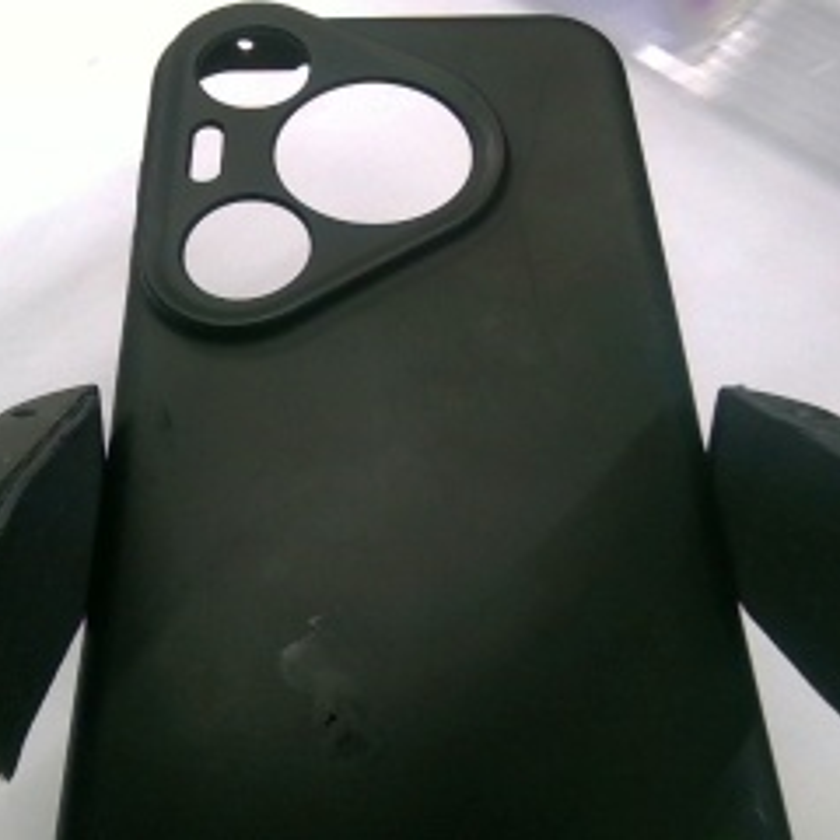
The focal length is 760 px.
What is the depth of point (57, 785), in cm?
13.9
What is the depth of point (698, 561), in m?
0.082
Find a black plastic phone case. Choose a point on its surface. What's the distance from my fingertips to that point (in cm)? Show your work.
Where the fingertips would meet: at (393, 433), depth ~ 11.2 cm
Black plastic phone case: at (414, 642), depth ~ 7.8 cm
Ahead = object depth - fingertip depth = 7.8 - 11.2 = -3.4 cm
Right of the fingertips ~ -0.1 cm
Down from the fingertips ~ 2.1 cm
Distance = sqrt(ahead**2 + right**2 + down**2) = sqrt((-3.4)**2 + (-0.1)**2 + 2.1**2) = 4.0 cm
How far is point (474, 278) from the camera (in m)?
0.095
